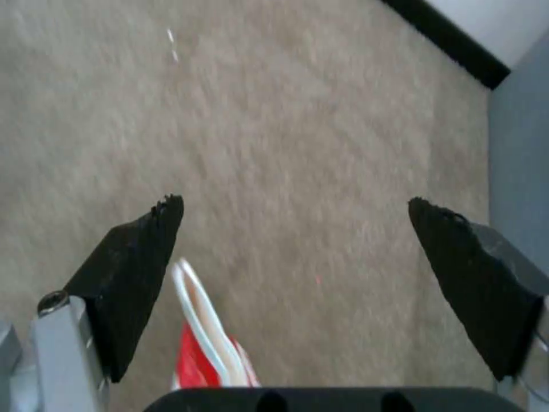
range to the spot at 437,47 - 68.6 cm
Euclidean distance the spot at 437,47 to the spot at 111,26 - 70.9 cm
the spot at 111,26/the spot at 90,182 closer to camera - the spot at 90,182
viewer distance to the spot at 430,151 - 50.4 cm
